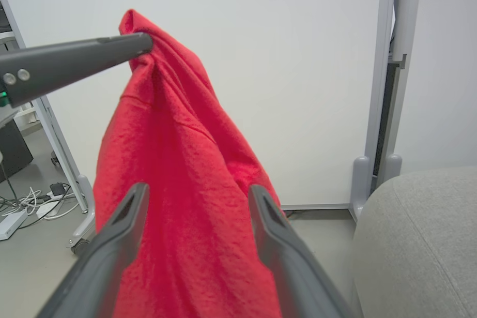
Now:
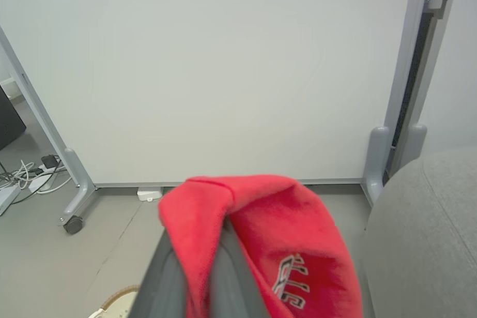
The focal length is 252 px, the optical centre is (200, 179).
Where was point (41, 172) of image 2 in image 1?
[49, 199]
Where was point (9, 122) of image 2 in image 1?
[18, 153]
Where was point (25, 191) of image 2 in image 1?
[32, 216]
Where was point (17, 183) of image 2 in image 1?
[24, 209]
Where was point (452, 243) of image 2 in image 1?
[414, 239]
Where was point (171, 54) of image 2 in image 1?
hidden
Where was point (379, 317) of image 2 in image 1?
[367, 317]
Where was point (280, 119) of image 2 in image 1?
[275, 150]
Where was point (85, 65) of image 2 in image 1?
[106, 102]
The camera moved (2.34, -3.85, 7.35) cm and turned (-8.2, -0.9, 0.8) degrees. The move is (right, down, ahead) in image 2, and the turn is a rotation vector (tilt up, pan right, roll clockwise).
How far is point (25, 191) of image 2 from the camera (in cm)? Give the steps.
Match in image 1: (32, 216)
Lens distortion: small
Without the rotation = (32, 216) rotated by (8.2, 0.9, -0.8) degrees = (40, 182)
Disparity in x = 40 - 25 = 15 px
Pixels from centre = 40 - 200 = -160 px
Depth = (focal length × move right - pixels from centre × move ahead) / disparity = (252 × 2.34 - (-160) × 7.35) / 15 = (589.68 - (-1176)) / 15 = 1765.68 / 15 = 117.7 cm
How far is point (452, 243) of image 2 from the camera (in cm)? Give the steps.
Match in image 1: (414, 239)
Lens distortion: too large to triangulate
Depth by eye ≈ 25.3 cm
